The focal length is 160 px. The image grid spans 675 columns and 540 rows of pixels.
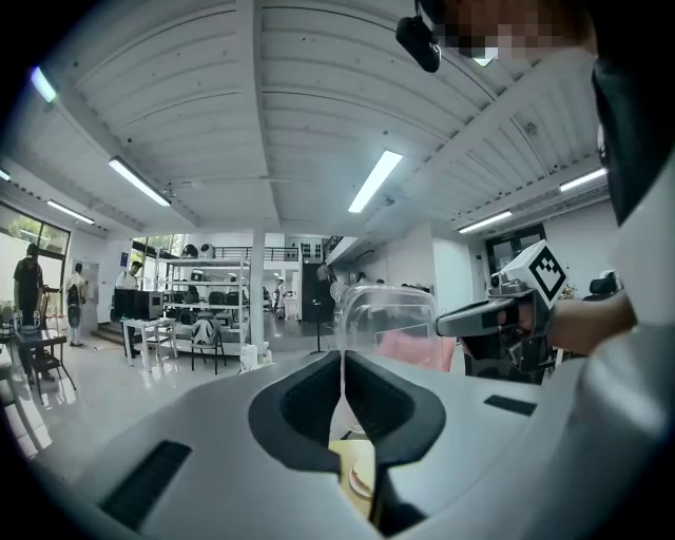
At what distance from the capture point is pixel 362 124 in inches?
50.34

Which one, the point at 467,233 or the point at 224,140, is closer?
the point at 224,140

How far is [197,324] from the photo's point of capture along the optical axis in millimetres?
1894

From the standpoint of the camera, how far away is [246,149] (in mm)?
1441

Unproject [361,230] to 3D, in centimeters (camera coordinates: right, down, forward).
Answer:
(52.1, -96.8, 369.9)

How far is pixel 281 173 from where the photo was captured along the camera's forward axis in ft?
6.414

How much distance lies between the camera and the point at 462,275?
319.1 centimetres

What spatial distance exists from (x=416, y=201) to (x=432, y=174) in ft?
3.279

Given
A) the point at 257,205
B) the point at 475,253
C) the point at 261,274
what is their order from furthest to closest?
the point at 475,253 > the point at 261,274 > the point at 257,205

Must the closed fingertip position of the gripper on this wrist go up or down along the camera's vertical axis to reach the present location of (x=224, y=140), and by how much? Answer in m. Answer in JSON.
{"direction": "up", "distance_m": 1.516}

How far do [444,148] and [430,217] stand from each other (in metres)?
1.981

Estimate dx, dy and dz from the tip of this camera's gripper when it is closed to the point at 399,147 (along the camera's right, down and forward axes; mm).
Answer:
(696, -1514, 1420)

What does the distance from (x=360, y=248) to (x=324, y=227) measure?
1.492 m

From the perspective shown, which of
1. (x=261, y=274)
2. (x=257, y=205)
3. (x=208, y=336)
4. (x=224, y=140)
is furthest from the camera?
(x=261, y=274)

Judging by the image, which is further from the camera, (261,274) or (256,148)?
(261,274)

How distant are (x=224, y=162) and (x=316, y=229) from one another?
2.211 metres

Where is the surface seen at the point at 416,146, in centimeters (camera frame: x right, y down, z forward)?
(90.2, -147.3, 148.2)

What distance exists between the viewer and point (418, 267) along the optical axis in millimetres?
3454

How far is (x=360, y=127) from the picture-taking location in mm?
1308

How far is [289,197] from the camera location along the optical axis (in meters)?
2.549

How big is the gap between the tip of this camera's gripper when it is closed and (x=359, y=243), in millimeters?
4174

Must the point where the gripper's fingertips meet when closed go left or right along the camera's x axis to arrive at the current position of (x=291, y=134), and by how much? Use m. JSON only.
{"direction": "left", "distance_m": 0.519}

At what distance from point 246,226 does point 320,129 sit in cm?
257.2

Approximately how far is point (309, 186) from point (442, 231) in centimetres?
299.2

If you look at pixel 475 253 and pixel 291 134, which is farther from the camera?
pixel 475 253

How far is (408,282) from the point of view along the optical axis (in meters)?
3.712

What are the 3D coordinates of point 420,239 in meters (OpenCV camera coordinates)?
(1.866, -0.719, 3.408)
